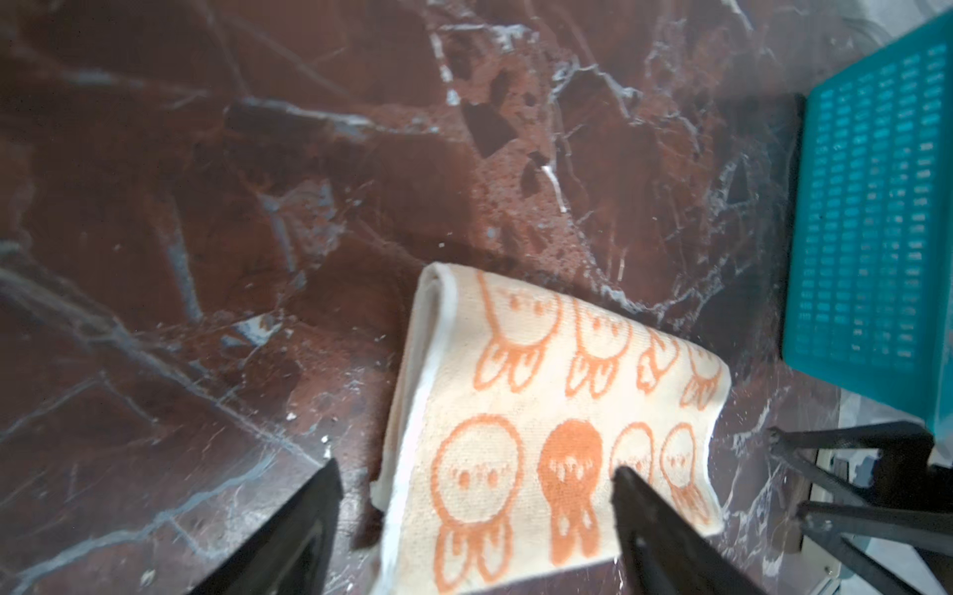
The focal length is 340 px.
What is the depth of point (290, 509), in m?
0.076
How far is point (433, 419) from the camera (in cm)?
13.7
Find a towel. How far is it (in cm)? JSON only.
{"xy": [544, 391], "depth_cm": 16.7}
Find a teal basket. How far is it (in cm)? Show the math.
Position in the image: (868, 288)
Edges: (867, 57), (867, 396)
Span in pixels = 396 - 57 = 339 px
Real span: about 29.3 cm
Distance from the camera = focal length * real span / span in pixels = 340 * 29.3 / 339 = 29.4 cm
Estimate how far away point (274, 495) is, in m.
0.124
